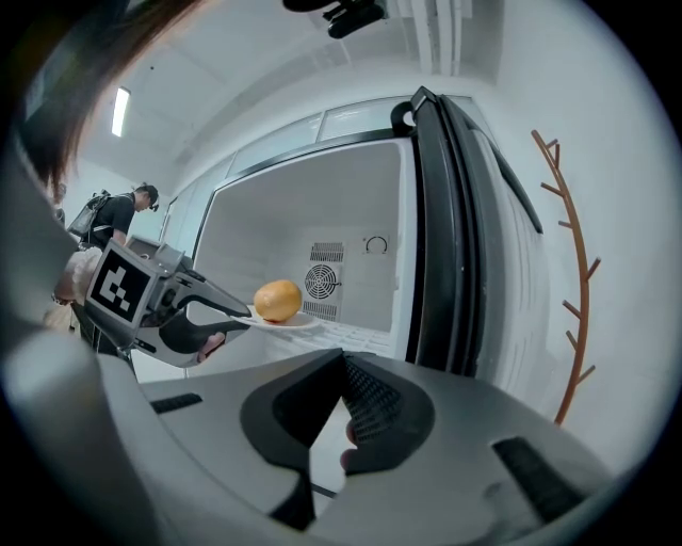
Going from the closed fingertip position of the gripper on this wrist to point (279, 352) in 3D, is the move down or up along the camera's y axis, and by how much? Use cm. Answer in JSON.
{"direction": "down", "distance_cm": 15.6}

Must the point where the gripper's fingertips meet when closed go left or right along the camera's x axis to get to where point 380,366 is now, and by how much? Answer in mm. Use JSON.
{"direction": "right", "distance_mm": 29}

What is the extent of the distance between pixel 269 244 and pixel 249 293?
140mm

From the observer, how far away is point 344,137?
162 mm

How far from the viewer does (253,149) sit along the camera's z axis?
120.9 cm

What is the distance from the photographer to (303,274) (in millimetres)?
391

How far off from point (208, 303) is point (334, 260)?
0.855ft

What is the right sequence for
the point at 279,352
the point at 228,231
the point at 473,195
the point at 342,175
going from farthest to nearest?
the point at 279,352 → the point at 228,231 → the point at 342,175 → the point at 473,195

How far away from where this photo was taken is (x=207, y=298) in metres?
0.157

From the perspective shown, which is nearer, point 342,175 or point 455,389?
point 455,389

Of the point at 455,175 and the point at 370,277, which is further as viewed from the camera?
the point at 370,277

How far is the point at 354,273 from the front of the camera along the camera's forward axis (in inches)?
13.55

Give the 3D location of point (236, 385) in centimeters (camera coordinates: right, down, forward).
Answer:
(-4.7, 5.1, 5.5)

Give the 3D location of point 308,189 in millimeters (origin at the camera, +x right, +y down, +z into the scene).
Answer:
(-53, -133, 241)

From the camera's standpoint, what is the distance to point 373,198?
24.1cm

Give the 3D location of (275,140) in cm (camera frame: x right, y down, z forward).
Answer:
(-56.5, -112.6, 109.4)

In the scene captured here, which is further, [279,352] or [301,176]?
[279,352]

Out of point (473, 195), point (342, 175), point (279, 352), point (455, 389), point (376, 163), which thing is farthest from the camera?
point (279, 352)

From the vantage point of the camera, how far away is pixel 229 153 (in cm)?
144.5

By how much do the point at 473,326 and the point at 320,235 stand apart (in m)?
0.368

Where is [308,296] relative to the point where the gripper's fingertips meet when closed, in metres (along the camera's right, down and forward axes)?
(-0.071, 0.008, 0.268)

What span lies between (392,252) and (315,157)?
0.225 meters

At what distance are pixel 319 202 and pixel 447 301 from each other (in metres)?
0.267

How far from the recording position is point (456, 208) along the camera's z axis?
7.5 centimetres

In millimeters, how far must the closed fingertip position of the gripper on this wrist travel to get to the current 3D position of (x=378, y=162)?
199

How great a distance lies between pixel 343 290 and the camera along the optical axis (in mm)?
347

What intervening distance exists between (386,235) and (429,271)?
259 millimetres
